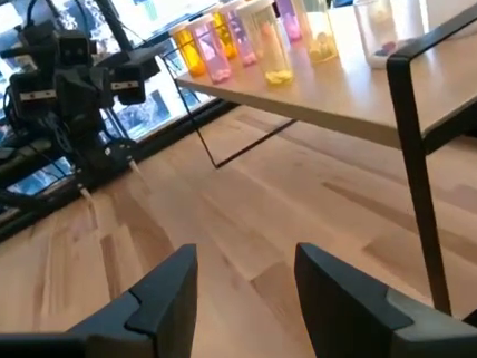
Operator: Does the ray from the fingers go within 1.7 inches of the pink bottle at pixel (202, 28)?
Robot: no
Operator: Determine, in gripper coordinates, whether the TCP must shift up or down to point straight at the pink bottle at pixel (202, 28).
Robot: For pointing at the pink bottle at pixel (202, 28), the required vertical shift in gripper coordinates is up.
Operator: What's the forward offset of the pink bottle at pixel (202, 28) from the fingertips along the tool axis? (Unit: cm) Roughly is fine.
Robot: The pink bottle at pixel (202, 28) is 33 centimetres ahead.
